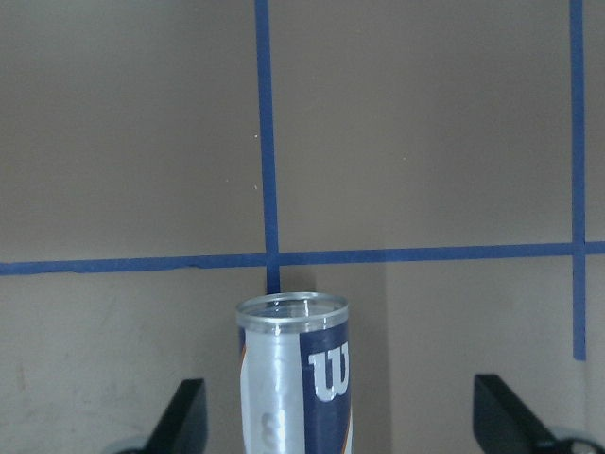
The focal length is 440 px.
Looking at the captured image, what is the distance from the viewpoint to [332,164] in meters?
0.333

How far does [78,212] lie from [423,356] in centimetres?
28.5

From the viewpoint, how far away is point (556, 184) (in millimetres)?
338

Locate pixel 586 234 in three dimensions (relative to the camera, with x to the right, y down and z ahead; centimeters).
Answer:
(22.0, 0.4, 34.1)

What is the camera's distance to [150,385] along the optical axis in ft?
1.100

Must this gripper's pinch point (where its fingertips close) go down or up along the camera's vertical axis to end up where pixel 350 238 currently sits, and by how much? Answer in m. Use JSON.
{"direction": "up", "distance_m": 0.050}

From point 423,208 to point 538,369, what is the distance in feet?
0.513

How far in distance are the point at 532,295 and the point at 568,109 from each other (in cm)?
14.6

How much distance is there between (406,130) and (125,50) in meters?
0.218

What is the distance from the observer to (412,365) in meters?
0.340

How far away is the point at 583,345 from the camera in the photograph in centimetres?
34.4

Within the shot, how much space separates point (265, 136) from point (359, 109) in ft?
0.244

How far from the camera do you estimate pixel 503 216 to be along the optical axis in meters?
0.338

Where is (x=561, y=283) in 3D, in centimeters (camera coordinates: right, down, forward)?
(20.1, 4.3, 34.1)

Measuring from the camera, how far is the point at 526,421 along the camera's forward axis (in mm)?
114

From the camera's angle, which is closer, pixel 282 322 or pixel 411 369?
pixel 282 322

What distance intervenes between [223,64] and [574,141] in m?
0.274

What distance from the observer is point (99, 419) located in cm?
33.5

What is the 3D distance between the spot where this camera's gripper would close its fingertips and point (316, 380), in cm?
10.8

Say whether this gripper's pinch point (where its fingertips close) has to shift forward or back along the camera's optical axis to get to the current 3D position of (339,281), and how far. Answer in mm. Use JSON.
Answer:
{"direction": "forward", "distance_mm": 176}

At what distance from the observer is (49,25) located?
32.2cm

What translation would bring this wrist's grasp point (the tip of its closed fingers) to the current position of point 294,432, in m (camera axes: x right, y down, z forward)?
(-0.018, 0.065, 0.104)

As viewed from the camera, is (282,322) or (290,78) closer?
(282,322)

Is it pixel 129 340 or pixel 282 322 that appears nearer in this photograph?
pixel 282 322

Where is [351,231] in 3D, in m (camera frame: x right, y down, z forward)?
(0.036, 0.002, 0.335)
